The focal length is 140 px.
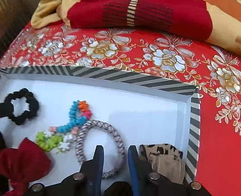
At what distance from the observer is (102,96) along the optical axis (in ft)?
0.553

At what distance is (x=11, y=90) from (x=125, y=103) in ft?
0.698

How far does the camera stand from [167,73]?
0.598 feet

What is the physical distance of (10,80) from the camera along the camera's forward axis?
20.8 cm

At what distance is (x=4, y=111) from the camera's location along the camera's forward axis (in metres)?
0.124

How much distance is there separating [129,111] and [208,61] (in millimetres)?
161

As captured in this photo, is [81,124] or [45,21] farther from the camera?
[45,21]

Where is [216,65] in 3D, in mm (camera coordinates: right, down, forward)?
(160, -59, 186)

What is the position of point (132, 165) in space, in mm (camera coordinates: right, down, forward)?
(9, 48, 90)

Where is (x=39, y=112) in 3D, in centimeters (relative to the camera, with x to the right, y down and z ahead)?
(-11.3, 1.7, 16.8)

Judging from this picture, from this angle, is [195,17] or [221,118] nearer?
[221,118]

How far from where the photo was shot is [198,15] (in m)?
0.179

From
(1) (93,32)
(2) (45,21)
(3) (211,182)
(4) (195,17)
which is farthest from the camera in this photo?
(2) (45,21)

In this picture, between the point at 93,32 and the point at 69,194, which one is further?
the point at 93,32

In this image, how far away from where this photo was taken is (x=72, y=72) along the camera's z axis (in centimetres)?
16.3

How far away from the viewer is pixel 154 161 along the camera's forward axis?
9.8 centimetres

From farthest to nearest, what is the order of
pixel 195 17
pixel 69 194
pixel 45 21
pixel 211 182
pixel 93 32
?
pixel 45 21, pixel 93 32, pixel 195 17, pixel 211 182, pixel 69 194

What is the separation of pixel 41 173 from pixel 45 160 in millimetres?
18

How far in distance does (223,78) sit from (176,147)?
14.1 cm

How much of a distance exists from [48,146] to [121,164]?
0.285ft

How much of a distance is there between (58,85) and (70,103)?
40 millimetres

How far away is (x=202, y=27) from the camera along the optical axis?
7.19 inches

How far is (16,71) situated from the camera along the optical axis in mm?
184
